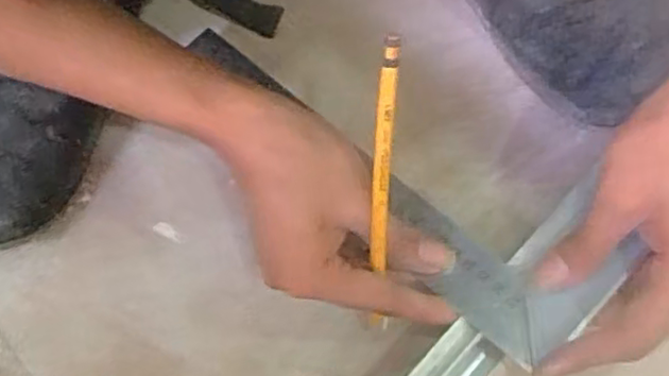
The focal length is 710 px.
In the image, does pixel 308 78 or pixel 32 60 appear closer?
pixel 32 60

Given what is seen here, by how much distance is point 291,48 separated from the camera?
0.494 meters

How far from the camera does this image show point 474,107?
1.544 feet

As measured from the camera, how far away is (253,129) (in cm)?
34.2

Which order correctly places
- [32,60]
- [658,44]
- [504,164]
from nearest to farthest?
1. [32,60]
2. [658,44]
3. [504,164]

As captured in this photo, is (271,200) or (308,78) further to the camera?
(308,78)

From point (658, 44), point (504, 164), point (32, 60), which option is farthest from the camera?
point (504, 164)

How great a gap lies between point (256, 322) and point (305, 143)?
12.7cm

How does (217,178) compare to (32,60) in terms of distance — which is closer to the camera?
(32,60)

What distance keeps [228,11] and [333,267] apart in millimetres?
223

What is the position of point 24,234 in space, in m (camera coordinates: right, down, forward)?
(-0.185, 0.028, 0.421)

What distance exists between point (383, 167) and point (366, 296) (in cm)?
6.8

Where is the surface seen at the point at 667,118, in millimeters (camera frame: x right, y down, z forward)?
(150, -31, 319)

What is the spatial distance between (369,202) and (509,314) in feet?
0.322

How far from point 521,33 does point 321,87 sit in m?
0.137

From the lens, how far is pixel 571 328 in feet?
1.195

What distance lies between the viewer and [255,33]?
491 millimetres

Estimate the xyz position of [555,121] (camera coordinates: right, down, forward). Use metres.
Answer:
(0.140, -0.042, 0.447)

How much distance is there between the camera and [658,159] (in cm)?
31.8

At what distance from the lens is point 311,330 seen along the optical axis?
411 millimetres

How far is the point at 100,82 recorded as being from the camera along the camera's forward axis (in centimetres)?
34.3

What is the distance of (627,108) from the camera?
1.317 ft

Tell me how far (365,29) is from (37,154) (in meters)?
0.233
